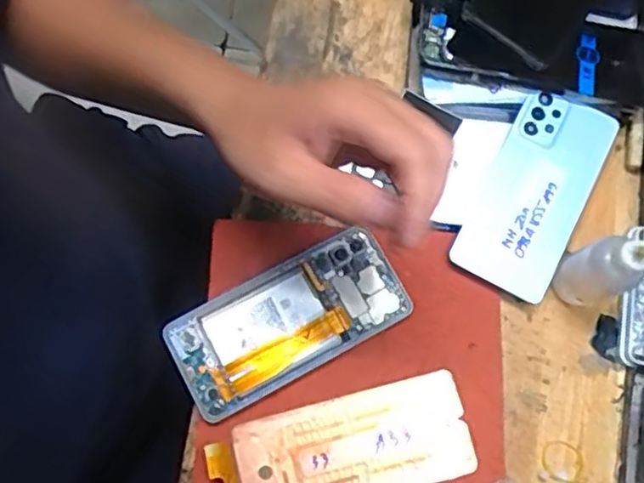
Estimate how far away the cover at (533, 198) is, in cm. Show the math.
Edge pixels: (573, 103), (491, 283)
Real size across the view ≈ 14.4 cm
Size in pixels = √((573 − 491)² + (283 − 103)²) = 198 px
Focal length ≈ 660 px
Depth = focal length × real size ÷ size in pixels = 660 × 14.4 ÷ 198 = 48.0 cm
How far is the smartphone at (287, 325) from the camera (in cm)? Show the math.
Edge pixels: (182, 378), (390, 265)
Real size across the view ≈ 16.2 cm
Size in pixels = √((390 − 182)² + (378 − 265)²) = 237 px
Depth = focal length × real size ÷ size in pixels = 660 × 16.2 ÷ 237 = 45.1 cm
